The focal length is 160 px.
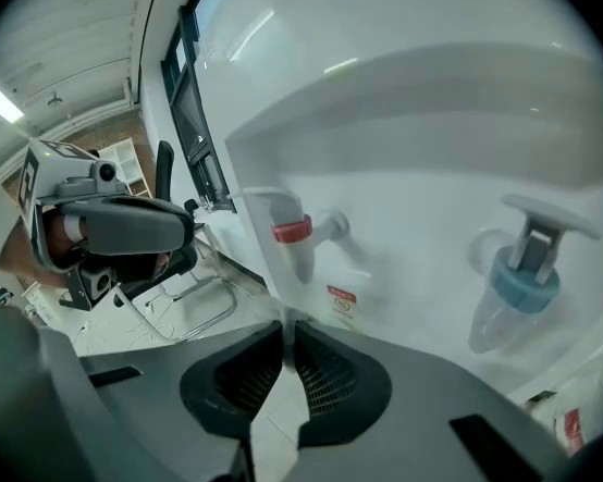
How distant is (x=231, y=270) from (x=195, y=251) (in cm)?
61.8

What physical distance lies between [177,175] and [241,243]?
5.122ft

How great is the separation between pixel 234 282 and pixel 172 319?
0.527m

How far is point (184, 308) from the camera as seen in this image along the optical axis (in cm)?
95.9

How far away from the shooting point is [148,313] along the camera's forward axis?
92.4cm

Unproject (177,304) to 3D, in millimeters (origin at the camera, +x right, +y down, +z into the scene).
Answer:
(-933, 486, 1007)

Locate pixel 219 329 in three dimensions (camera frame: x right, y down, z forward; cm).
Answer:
(-45.2, 49.6, 78.4)

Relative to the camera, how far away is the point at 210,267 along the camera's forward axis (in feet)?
4.534

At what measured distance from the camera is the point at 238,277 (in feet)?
3.950

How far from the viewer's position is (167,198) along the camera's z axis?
1.999 ft

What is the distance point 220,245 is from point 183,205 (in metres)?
1.074

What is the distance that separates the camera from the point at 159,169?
0.519m

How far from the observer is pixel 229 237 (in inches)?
44.30

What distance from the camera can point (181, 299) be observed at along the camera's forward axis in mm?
1043

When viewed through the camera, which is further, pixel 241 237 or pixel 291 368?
pixel 241 237
